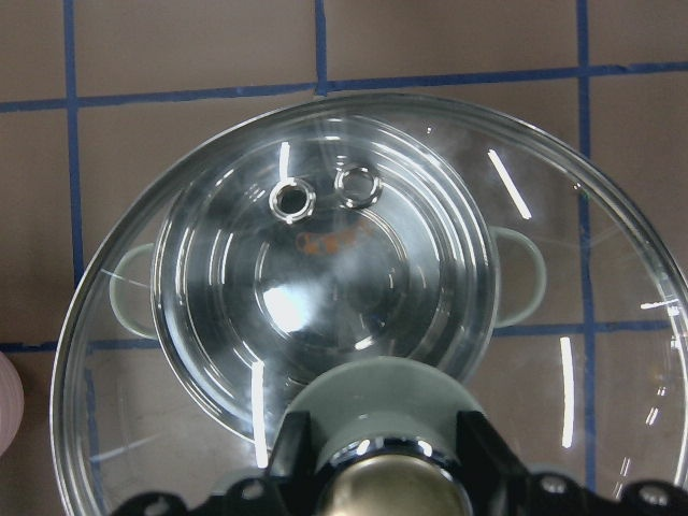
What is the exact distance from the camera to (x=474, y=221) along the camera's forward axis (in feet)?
0.845

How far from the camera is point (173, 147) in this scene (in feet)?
1.561

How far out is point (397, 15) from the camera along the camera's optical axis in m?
0.462

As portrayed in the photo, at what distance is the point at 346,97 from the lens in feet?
0.667

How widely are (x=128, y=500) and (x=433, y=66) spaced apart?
1.447 feet

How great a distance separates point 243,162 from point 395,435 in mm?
136

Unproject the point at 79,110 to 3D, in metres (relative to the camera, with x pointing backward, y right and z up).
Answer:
(-0.479, -0.263, 0.140)

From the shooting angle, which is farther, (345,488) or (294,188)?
(294,188)

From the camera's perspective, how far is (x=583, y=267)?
1.505ft

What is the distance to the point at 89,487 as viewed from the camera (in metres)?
0.194

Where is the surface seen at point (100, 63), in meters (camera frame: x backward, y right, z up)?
(-0.477, -0.241, 0.184)

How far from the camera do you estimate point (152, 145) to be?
0.477 m

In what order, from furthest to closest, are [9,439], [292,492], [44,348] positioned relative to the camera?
1. [44,348]
2. [9,439]
3. [292,492]

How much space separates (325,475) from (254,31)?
0.442 m

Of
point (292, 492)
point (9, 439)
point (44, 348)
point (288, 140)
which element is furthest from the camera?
point (44, 348)

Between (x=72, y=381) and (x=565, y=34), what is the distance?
474mm

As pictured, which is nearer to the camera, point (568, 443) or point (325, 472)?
point (325, 472)

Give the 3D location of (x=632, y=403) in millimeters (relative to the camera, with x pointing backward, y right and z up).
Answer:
(-460, 262, -139)

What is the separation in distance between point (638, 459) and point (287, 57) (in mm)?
500

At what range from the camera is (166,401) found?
48.4 centimetres

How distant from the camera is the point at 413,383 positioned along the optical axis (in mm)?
156

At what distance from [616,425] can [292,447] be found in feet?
1.434
